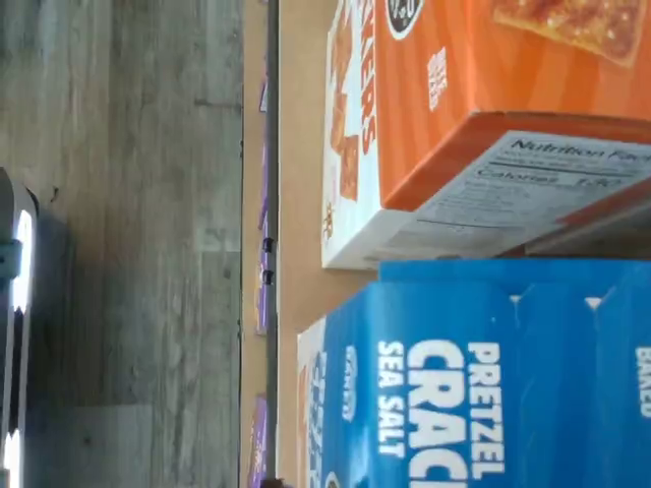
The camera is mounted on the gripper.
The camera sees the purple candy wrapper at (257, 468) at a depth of 78 cm.
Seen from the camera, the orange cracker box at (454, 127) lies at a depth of 14 cm.
